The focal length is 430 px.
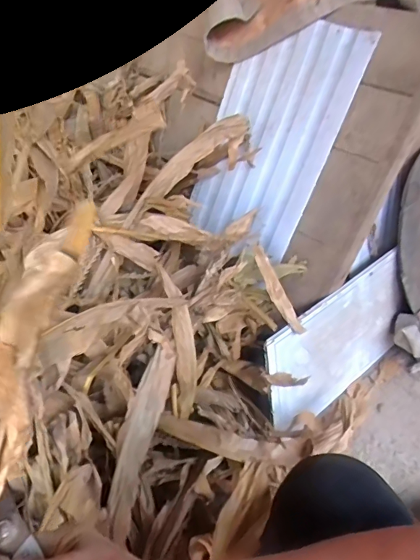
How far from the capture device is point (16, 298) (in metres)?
0.312

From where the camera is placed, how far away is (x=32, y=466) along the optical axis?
0.641 metres

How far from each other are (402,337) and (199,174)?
0.638 metres

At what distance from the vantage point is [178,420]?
799mm

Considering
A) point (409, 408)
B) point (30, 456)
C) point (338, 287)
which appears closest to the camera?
point (30, 456)

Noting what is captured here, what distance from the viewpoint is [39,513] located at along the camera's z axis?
2.122 ft

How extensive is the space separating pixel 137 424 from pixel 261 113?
2.254ft

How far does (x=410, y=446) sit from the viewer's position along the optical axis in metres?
1.008

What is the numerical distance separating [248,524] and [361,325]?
507 mm

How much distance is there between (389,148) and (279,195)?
23.5 cm

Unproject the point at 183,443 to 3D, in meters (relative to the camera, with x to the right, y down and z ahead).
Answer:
(-0.048, 0.294, 0.783)

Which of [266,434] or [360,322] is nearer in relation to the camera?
[266,434]

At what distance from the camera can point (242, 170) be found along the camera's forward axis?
100.0 centimetres

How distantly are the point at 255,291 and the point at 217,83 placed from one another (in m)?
0.518

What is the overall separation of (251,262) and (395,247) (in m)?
0.410

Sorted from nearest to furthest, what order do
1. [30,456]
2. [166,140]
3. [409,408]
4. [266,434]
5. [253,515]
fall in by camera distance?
1. [30,456]
2. [253,515]
3. [266,434]
4. [409,408]
5. [166,140]

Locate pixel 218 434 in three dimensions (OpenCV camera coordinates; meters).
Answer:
(0.015, 0.279, 0.784)

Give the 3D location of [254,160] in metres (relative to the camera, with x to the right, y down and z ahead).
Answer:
(0.101, -0.269, 0.982)

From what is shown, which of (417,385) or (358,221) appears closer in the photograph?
(358,221)

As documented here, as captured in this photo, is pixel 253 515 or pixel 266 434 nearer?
pixel 253 515

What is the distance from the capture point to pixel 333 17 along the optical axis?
0.810m

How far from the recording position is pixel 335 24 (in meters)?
0.809

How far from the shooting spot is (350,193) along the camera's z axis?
2.761ft
